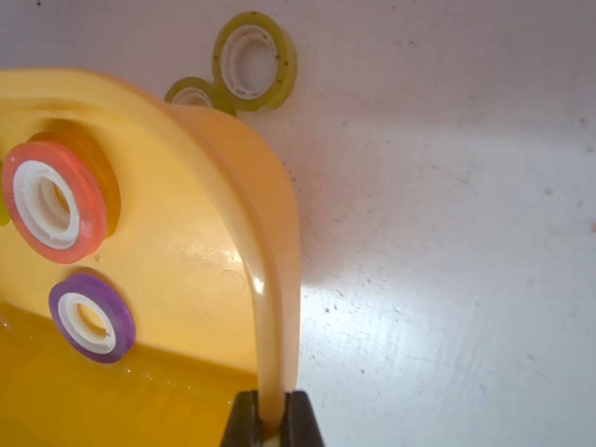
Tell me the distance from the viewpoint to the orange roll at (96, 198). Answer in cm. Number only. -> 15.3
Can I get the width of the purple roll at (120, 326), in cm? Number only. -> 5.4
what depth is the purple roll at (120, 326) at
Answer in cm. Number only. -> 18.5
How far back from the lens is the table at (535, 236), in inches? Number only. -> 6.6
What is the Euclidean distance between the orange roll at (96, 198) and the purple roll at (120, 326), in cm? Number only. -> 7.3
